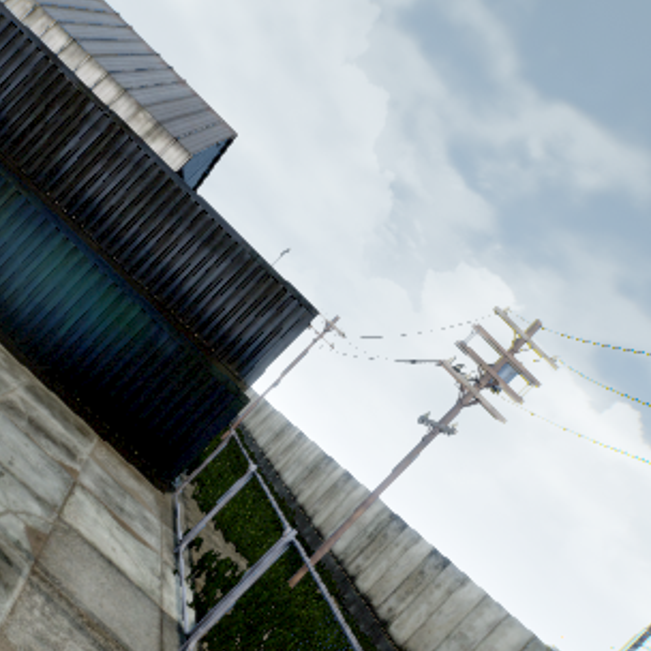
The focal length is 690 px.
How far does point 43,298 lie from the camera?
1476 centimetres

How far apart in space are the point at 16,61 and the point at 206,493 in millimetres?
13248

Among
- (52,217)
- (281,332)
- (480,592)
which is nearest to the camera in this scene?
(52,217)

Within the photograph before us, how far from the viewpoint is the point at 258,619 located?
12.4 m

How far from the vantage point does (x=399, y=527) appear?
25858 millimetres

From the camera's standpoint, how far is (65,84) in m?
17.2

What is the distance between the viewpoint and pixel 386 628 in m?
21.5

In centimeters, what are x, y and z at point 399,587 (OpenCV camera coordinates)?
(226, 862, 2282)

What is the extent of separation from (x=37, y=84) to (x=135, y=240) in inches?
187

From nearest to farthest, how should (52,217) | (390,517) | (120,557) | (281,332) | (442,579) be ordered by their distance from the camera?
(120,557) < (52,217) < (281,332) < (442,579) < (390,517)

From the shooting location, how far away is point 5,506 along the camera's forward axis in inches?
308

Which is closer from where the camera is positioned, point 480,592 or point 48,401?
point 48,401

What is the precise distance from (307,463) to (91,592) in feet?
103

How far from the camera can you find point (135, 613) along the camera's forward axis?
8486mm

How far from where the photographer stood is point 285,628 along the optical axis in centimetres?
1411

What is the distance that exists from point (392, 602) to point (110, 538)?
14.6 meters

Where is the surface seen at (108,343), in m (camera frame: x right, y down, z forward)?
(-5.02, 0.44, 15.11)

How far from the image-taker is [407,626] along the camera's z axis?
20.9 m

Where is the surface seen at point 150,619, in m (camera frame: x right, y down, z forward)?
(-2.34, 3.96, 8.73)

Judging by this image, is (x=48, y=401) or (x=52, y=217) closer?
(x=48, y=401)

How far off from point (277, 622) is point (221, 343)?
7246 millimetres

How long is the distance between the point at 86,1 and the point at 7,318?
4232cm
